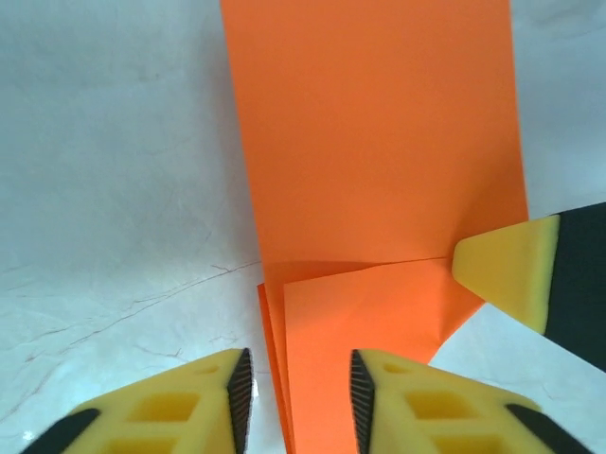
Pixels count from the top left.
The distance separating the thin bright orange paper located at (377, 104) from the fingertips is 10.2 cm.
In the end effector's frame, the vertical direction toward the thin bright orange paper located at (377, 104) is up.
